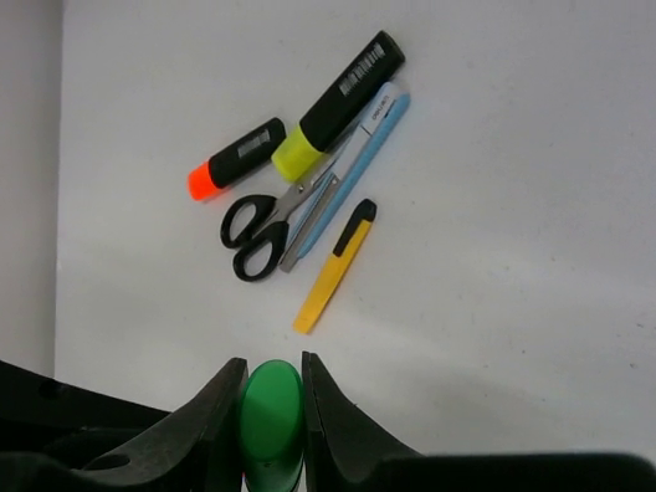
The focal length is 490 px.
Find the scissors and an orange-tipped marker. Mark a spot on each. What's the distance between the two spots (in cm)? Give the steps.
Scissors: at (267, 229), depth ≈ 35.4 cm
Orange-tipped marker: at (250, 152), depth ≈ 35.1 cm
Gap in the image plane ≈ 5.6 cm
Depth gap = 35.4 − 35.1 = 0.3 cm
Total distance = √(gap in the image plane² + depth gap²) = √(5.6² + 0.3²) = 5.6 cm
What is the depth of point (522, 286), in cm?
23.7
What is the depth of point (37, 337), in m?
0.719
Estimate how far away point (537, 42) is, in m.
0.223
